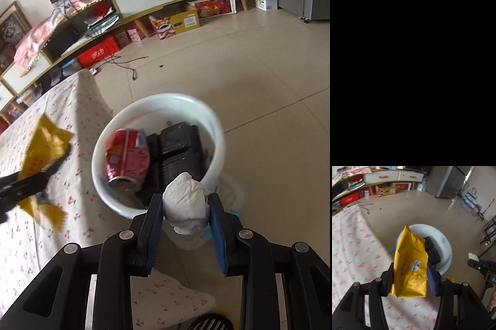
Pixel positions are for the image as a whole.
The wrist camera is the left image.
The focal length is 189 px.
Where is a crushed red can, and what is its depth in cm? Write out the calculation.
Location: (127, 159)
Opposite edges: (104, 159), (150, 162)
Apparent size = √((150 − 104)² + (162 − 159)²) = 46 px
True size ≈ 6.7 cm
Depth = focal length × true size / apparent size = 189 × 6.7 / 46 = 27.5 cm
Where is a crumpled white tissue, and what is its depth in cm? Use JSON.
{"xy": [186, 201], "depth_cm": 10.9}
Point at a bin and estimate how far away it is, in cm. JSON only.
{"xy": [217, 126], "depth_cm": 23.4}
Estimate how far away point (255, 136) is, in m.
0.564
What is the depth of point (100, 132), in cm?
36.2
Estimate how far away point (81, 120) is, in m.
0.318
